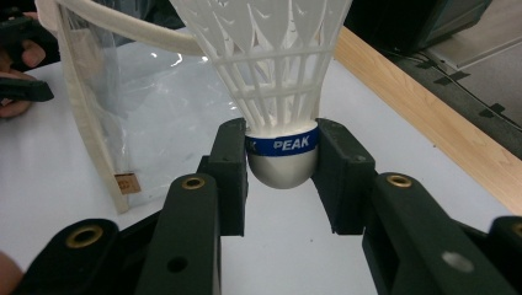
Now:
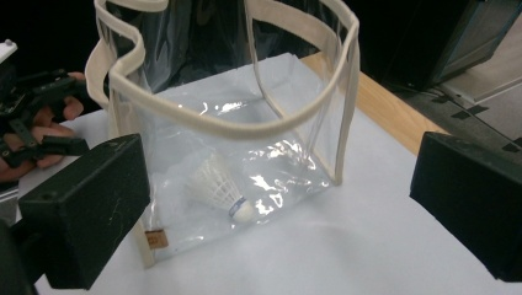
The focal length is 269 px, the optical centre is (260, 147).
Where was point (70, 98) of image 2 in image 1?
[29, 43]
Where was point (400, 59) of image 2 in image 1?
[388, 22]
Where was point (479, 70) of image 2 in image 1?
[464, 36]
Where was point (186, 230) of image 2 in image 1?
[160, 178]
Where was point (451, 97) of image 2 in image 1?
[435, 63]
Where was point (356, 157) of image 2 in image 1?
[333, 109]
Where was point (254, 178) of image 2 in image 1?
hidden
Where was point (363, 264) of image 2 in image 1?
hidden
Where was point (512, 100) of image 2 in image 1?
[493, 66]
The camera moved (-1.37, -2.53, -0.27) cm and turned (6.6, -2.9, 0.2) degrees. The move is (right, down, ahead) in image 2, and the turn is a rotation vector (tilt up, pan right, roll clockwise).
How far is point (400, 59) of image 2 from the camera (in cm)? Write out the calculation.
Same point in image 1: (388, 22)
Lens distortion: small
Without the rotation = (388, 22) rotated by (-6.6, 2.9, -0.2) degrees = (398, 55)
Shift in y = 55 - 59 = -4 px, too small to triangulate
Depth by eye ≈ 146.5 cm
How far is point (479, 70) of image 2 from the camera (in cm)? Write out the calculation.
Same point in image 1: (464, 36)
Lens distortion: small
Without the rotation = (464, 36) rotated by (-6.6, 2.9, -0.2) degrees = (477, 66)
Shift in y = 66 - 70 = -4 px, too small to triangulate
Depth by eye ≈ 164.6 cm
